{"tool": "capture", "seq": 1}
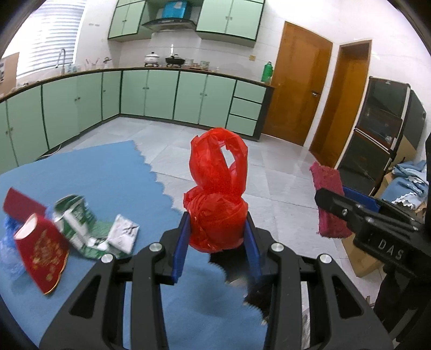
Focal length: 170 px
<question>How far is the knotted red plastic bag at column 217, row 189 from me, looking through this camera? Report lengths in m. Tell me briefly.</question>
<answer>0.12 m, roughly.</answer>
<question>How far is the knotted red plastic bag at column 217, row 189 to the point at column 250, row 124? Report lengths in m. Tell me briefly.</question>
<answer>About 2.09 m.</answer>
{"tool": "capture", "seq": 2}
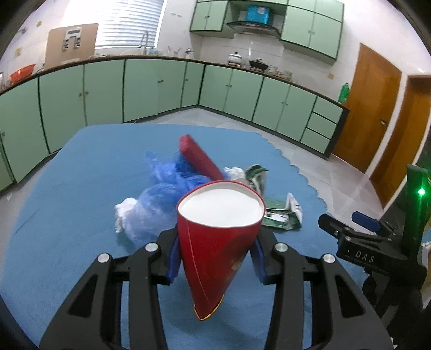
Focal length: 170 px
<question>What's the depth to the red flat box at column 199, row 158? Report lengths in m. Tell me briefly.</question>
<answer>0.19 m or so.</answer>
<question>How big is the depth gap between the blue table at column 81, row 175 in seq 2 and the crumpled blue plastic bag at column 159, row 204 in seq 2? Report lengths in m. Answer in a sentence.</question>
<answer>The blue table at column 81, row 175 in seq 2 sits 0.07 m further back.</answer>
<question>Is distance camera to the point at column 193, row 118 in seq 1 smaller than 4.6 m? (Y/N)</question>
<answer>Y</answer>
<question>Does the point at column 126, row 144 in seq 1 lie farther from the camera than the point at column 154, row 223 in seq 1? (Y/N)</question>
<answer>Y</answer>
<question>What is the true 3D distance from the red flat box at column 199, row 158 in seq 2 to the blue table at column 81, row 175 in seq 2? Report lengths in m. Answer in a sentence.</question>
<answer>I'd say 0.23 m.</answer>
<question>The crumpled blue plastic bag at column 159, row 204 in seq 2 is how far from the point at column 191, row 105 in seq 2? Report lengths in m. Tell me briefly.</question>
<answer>Estimated: 2.56 m.</answer>
